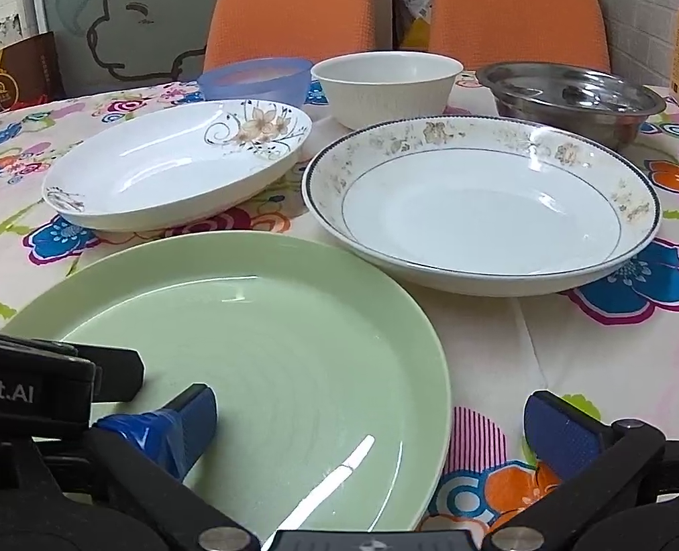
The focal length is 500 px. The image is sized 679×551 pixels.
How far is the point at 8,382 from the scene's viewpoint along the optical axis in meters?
0.083

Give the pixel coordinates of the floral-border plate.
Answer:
(483, 204)

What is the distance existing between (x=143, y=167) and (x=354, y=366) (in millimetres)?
248

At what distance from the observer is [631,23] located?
95.3 cm

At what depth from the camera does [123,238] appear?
10.73 inches

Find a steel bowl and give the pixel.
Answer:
(570,100)

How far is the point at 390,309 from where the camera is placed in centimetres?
18.1

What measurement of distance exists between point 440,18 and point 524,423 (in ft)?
3.034

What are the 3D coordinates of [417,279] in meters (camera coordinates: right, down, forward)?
(0.029, 0.002, 0.183)

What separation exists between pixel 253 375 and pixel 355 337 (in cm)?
4.1

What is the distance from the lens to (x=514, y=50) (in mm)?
870

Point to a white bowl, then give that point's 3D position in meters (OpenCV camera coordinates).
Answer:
(387,90), at (0.031, -0.124, 0.320)

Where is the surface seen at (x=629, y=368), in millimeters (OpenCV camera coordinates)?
(108, 35, 164)

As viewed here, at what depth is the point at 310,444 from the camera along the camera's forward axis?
0.501 feet

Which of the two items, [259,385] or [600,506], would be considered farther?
[259,385]

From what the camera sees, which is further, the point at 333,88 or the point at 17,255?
the point at 333,88

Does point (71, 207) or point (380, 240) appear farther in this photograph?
point (71, 207)

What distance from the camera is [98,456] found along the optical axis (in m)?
0.077

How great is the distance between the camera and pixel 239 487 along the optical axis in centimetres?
14.1

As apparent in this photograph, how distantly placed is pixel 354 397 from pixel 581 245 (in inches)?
5.28
